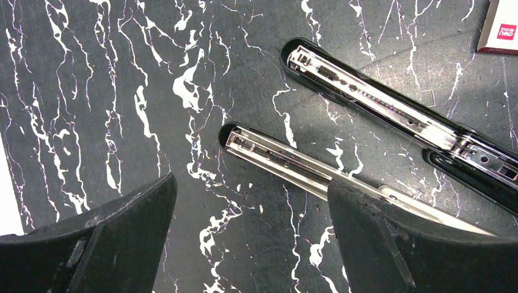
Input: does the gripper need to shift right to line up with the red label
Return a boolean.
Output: True
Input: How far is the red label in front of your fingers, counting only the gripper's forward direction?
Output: 0.093 meters
